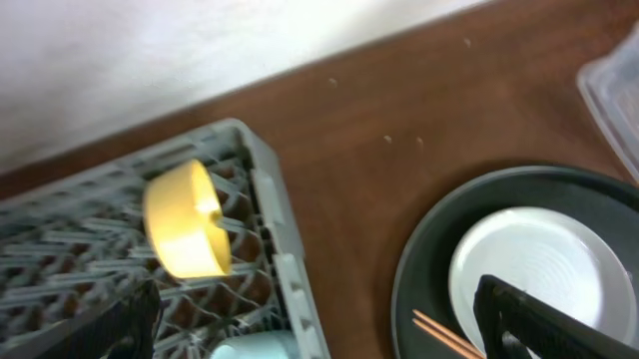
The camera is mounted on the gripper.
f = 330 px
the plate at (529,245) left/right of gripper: right
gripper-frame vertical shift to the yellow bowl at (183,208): 0.088 m down
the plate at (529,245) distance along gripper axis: 0.248 m
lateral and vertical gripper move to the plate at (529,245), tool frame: 0.256 m to the right, 0.173 m down
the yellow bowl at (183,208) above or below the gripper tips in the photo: above
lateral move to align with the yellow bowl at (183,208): 0.130 m to the left
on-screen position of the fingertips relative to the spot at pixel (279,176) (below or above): below
